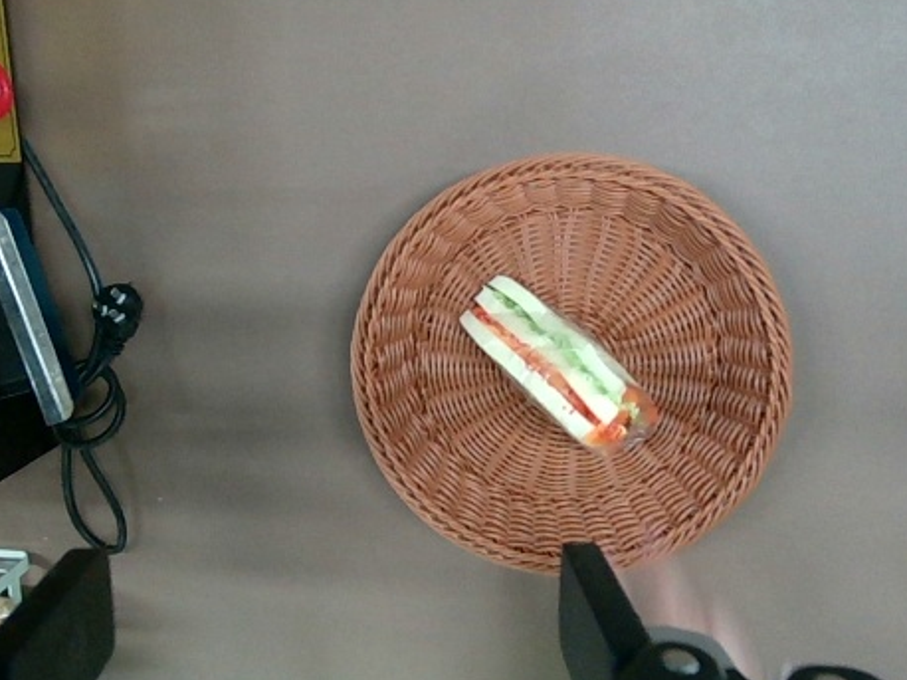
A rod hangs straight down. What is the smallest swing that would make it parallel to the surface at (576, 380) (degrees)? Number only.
41

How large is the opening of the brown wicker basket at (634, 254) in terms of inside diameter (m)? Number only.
0.273

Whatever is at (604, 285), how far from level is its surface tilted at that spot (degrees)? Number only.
3

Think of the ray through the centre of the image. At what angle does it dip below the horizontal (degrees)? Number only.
75

